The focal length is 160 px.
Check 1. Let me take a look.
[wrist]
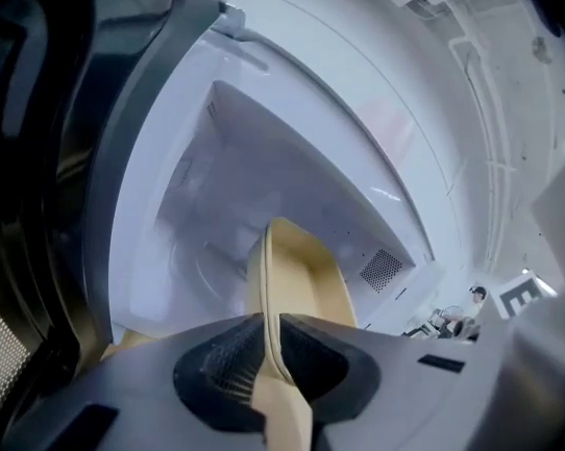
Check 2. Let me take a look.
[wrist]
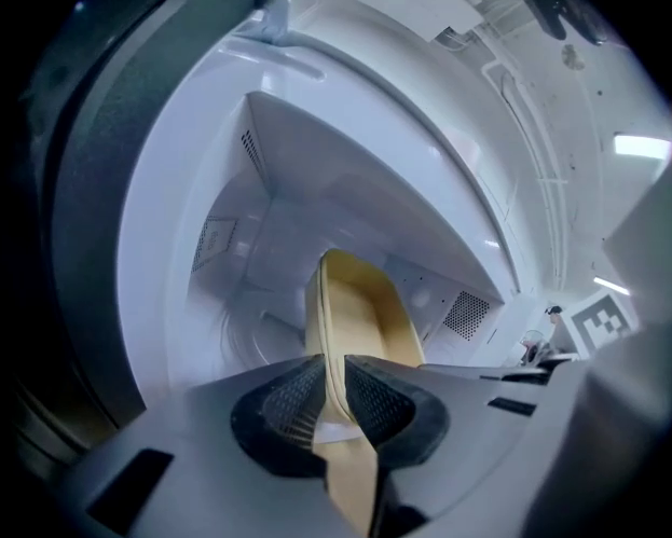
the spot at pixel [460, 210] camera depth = 7.4 centimetres
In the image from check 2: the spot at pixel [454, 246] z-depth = 9.3 centimetres
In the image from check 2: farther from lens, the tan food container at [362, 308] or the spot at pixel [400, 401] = The tan food container at [362, 308]
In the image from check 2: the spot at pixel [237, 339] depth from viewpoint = 16.7 centimetres
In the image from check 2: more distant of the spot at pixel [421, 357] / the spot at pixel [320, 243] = The spot at pixel [320, 243]
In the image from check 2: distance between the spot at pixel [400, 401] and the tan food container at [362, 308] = 13.1 centimetres
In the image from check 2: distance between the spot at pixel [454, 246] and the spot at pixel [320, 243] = 25.6 centimetres
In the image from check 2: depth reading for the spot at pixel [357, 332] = 16.0 centimetres
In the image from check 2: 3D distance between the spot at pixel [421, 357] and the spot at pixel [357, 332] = 7.4 centimetres
